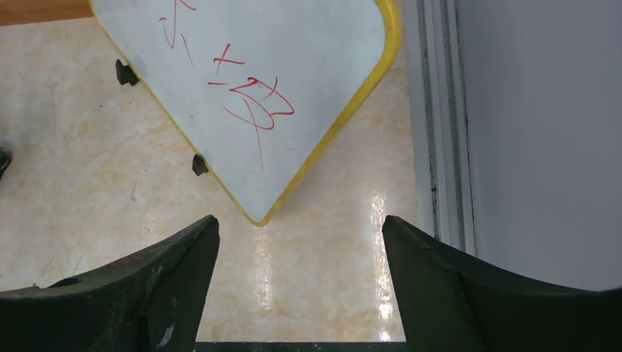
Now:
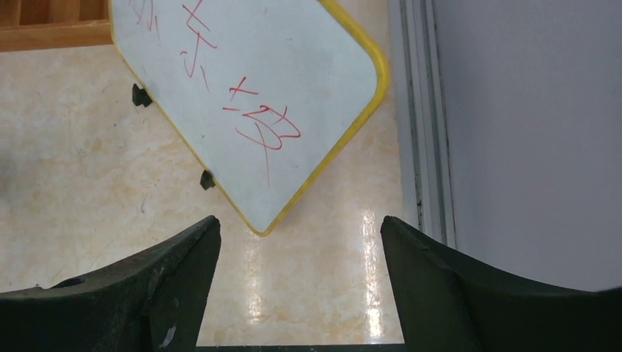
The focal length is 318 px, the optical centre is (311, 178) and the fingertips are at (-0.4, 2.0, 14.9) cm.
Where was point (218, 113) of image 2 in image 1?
[205, 89]
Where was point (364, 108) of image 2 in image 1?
[369, 75]
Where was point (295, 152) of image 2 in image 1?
[290, 132]
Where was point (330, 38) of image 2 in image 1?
out of view
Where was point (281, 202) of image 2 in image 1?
[277, 190]
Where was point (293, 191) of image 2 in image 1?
[289, 177]
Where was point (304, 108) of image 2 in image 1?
[297, 79]
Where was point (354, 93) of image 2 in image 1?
[356, 55]
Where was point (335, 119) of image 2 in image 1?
[334, 90]
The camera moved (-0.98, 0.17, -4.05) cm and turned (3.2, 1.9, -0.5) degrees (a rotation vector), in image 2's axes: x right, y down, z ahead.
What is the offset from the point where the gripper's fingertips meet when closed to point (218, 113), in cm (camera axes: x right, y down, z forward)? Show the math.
Match in image 1: (205, 89)
Lens distortion: small
Corrected for the turn = (205, 89) rotated by (-3.2, -1.9, 0.5) degrees = (195, 106)
Shift in x = 195 - 218 = -23 px
Pixels from centre = 195 - 311 = -116 px
Depth = (focal length * move right - pixels from centre * move ahead) / shift = (318 * (-0.98) - (-116) * (-4.05)) / (-23) = (-311.64 - 469.8) / (-23) = -781.44 / (-23) = 34.0 cm
Right of the camera = (x - centre x) * depth / focal length = (218 - 311) * 34.0 / 318 = -9.9 cm
Down from the camera = (y - centre y) * depth / focal length = (113 - 178) * 34.0 / 318 = -6.9 cm
From the fingertips = (right, down, depth) - fingertips = (-9.9, -6.9, 34.0) - (-0.4, 2.0, 14.9) = (-9.5, -8.9, 19.1) cm
Between the fingers? no
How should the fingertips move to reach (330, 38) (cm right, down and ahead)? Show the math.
Match in image 1: out of view, so can't triangulate
Depth by eye: about 20.1 cm
Right of the camera = (x - centre x) * depth / focal length = (330 - 311) * 20.1 / 318 = 1.2 cm
Down from the camera = (y - centre y) * depth / focal length = (38 - 178) * 20.1 / 318 = -8.8 cm
From the fingertips = (right, down, depth) - fingertips = (1.2, -8.8, 20.1) - (-0.4, 2.0, 14.9) = (1.6, -10.8, 5.2) cm
Between the fingers? no
